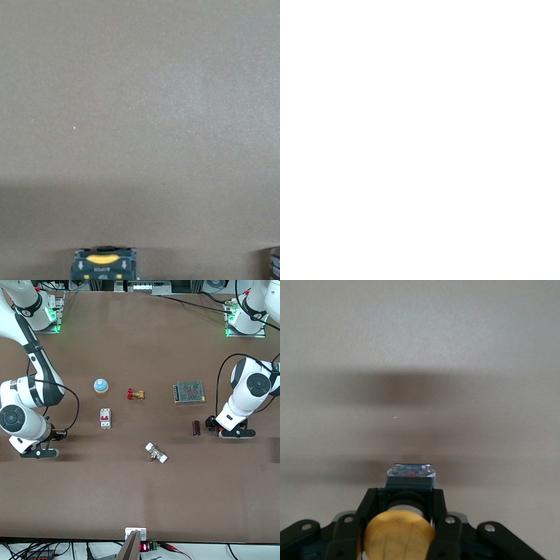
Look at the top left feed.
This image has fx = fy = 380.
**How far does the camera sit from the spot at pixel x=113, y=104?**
19.6 cm

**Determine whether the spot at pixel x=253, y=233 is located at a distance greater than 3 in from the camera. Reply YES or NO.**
YES

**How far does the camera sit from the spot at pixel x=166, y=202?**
19.6 cm

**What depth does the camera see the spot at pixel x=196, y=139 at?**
19.7 cm

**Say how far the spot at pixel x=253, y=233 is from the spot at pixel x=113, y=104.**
10.0 cm

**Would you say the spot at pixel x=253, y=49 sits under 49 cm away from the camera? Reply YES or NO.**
YES

